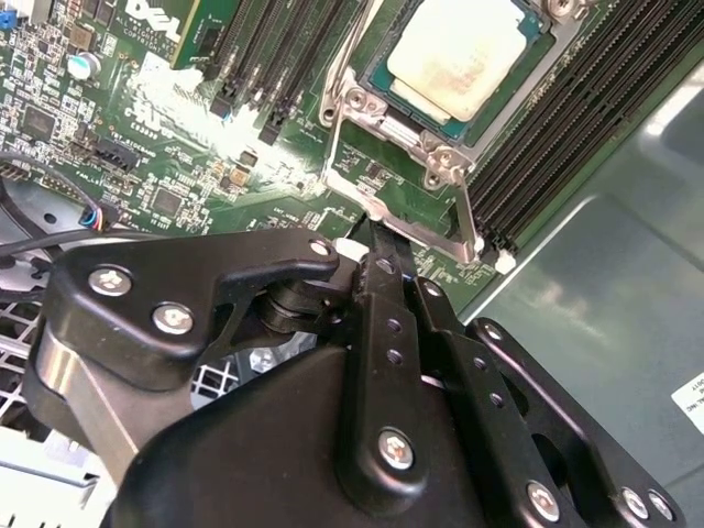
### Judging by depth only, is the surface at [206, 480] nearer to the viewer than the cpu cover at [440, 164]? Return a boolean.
true

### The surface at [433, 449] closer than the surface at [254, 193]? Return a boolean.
true

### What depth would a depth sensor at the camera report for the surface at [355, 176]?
20.0 cm

